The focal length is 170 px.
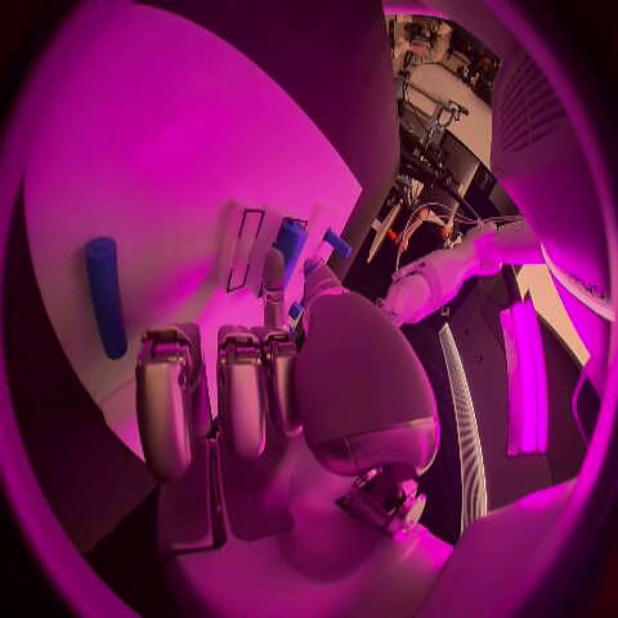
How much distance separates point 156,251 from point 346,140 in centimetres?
20.3

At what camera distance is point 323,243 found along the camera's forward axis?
26.9 cm

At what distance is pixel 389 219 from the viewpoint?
1.42 meters

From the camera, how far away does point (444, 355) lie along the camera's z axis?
7.090ft

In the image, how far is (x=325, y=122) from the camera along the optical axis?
11.7cm

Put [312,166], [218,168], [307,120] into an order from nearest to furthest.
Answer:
1. [218,168]
2. [307,120]
3. [312,166]

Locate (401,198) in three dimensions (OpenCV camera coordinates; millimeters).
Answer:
(884, -811, 1326)

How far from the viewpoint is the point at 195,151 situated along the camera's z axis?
2.36 inches

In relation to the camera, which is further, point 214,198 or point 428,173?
point 428,173

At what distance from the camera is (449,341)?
2.14 meters

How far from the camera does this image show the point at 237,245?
0.11 meters

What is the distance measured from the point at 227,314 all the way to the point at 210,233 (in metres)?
0.08

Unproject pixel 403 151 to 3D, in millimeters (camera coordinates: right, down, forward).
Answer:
(335, -428, 437)

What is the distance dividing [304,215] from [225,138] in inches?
4.60

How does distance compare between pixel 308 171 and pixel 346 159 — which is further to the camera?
pixel 346 159

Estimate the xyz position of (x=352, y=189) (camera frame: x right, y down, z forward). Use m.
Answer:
(0.078, -0.156, 0.252)

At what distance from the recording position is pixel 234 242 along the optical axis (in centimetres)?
10.7

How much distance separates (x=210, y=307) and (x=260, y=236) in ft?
0.21

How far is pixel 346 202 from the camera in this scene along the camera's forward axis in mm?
262

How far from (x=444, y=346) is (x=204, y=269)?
3.17m

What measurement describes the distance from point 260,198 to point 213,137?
0.179 ft

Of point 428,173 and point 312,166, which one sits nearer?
point 312,166

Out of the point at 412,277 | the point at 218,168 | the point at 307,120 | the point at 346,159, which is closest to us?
the point at 218,168
